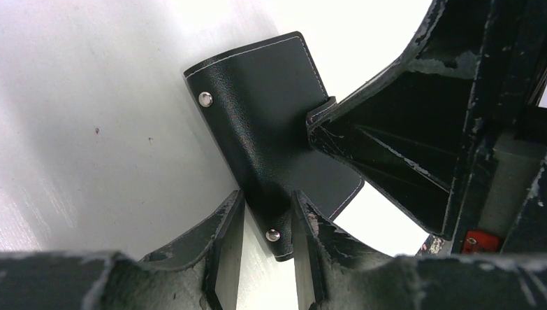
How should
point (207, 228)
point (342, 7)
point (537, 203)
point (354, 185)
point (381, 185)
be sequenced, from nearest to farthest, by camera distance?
1. point (537, 203)
2. point (207, 228)
3. point (381, 185)
4. point (354, 185)
5. point (342, 7)

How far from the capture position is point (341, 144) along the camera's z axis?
14.1 cm

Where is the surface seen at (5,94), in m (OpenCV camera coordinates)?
(-0.093, -0.021, 0.104)

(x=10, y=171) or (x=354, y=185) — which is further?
(x=354, y=185)

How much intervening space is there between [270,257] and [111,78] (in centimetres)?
11.5

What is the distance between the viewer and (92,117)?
0.390 feet

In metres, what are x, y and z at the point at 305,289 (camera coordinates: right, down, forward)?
(0.009, 0.037, 0.083)

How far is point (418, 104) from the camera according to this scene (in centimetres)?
9.8

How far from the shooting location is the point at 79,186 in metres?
0.11

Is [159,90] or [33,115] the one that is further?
[159,90]

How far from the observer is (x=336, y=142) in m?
0.14

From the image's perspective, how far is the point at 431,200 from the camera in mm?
111

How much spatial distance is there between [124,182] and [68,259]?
0.10 metres

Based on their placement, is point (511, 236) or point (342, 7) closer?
point (511, 236)

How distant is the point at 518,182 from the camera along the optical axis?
7.0 cm

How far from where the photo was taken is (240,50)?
0.479 feet

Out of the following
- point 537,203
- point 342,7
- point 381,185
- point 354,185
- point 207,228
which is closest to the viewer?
point 537,203

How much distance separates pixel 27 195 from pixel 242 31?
12.8 cm

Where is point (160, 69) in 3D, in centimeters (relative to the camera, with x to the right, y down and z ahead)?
(-5.2, -3.9, 13.9)

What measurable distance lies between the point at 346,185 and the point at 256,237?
0.208 feet

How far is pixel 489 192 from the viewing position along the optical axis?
76 millimetres

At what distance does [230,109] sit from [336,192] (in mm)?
79
